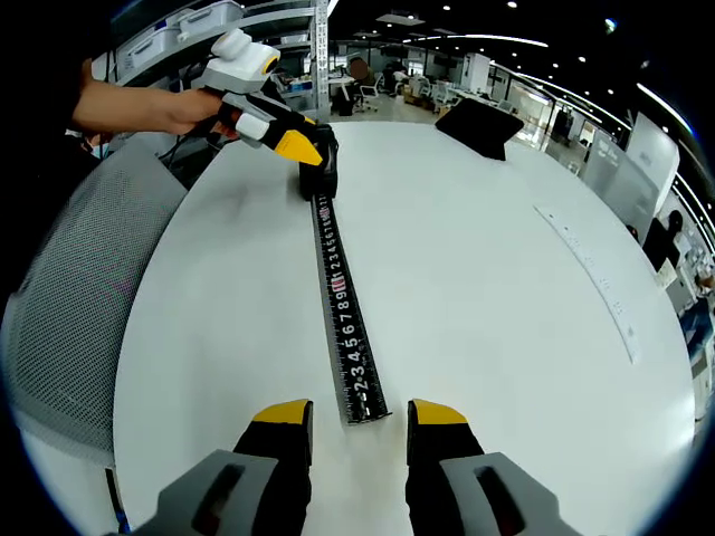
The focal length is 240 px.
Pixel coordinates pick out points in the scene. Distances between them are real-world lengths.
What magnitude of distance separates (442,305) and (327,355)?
0.096 metres

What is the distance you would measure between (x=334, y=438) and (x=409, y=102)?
5.593 meters

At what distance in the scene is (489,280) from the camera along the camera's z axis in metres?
0.196

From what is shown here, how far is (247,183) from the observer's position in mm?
301

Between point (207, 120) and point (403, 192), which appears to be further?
point (403, 192)

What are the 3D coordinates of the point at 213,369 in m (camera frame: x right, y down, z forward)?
(-0.107, 0.061, 0.142)

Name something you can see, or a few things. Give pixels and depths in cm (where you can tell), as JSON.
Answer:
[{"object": "grey mesh chair", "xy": [67, 290]}, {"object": "blade", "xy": [341, 313], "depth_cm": 16.8}, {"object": "case", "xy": [323, 179], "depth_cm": 25.7}]

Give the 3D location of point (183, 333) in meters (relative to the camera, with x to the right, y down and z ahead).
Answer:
(-0.148, 0.040, 0.156)

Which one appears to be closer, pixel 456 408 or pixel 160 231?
pixel 456 408

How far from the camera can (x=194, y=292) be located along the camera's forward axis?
18.1 cm

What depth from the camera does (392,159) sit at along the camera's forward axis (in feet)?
1.118

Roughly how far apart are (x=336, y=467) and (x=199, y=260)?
225 mm

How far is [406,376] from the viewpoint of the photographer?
0.146 m

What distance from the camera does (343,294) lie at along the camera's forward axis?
0.582 ft

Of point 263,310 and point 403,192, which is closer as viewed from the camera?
point 263,310

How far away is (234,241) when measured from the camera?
8.66 inches

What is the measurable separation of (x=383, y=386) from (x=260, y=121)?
243 millimetres

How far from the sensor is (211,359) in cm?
14.6
